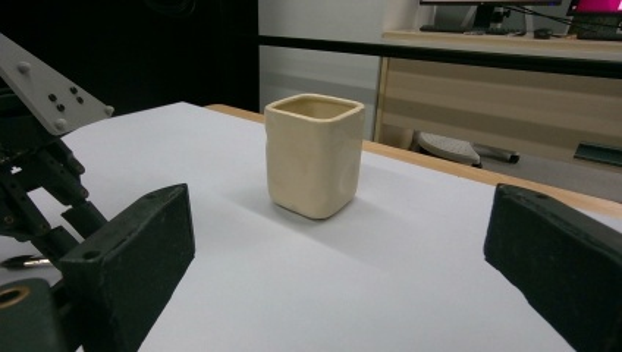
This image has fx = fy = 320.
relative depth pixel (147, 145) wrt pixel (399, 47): -61.4 cm.
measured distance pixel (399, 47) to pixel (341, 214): 95.4 cm.
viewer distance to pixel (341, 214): 33.3 cm.
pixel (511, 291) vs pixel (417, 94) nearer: Pixel (511, 291).
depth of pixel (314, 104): 34.6 cm.
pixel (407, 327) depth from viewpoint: 21.2 cm.
